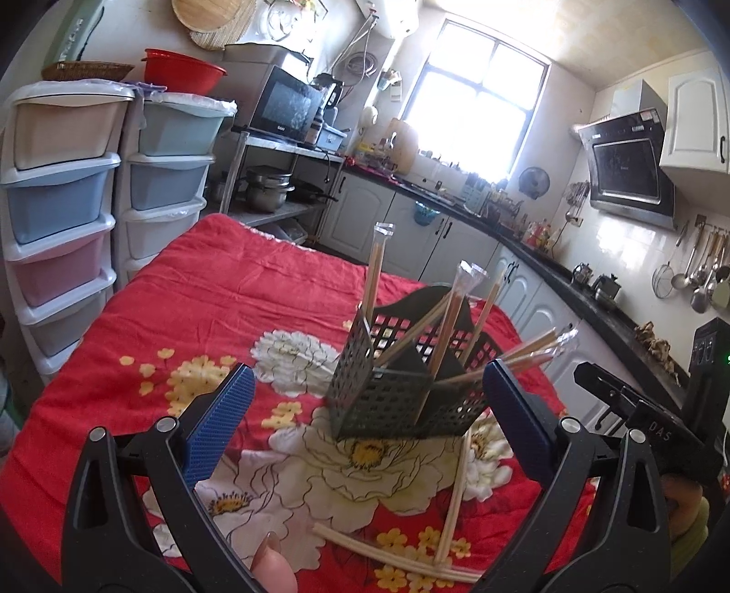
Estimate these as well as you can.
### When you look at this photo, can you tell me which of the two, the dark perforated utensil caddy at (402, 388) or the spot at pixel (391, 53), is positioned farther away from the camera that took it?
spot at pixel (391, 53)

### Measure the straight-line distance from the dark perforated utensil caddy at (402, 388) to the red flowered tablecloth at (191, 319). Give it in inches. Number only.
10.3

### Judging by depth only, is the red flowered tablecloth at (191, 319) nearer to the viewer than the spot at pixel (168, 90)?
Yes

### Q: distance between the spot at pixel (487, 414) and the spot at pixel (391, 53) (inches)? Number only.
101.0

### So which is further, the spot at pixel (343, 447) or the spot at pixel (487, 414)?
spot at pixel (487, 414)

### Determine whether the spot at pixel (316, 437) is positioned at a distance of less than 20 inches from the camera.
Yes

